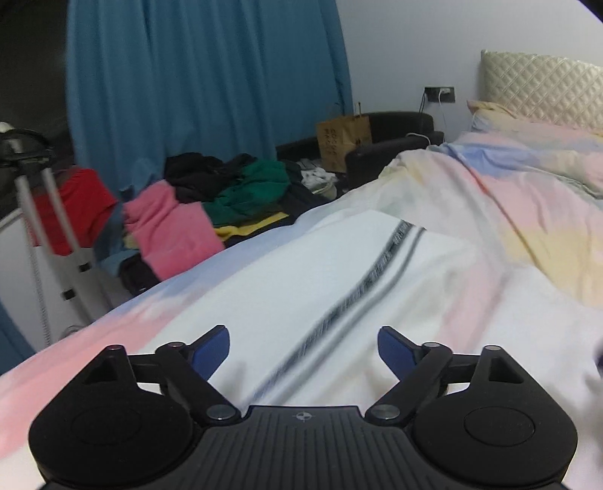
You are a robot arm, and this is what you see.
Tell me how far into the scene the paper bag near (343, 140) sits, measured from the camera.
Answer: Estimated at 1281 mm.
Does the gap between the lens and the pastel bed cover near (509, 196) exceed 1100 mm?
Answer: No
Work out how far the red cloth near (72, 211) is from the camera's viewpoint.
Answer: The depth is 778 mm.
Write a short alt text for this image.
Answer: Black gripper in front of a bed with a striped white cloth
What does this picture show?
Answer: A black two-jawed gripper faces a bed with pastel covers and a white cloth with dark stripes, with a pile of colourful clothes and a blue curtain behind it.
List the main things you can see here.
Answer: Bed, pastel bedding, white striped cloth, clothes pile, blue curtain, paper bag, black gripper
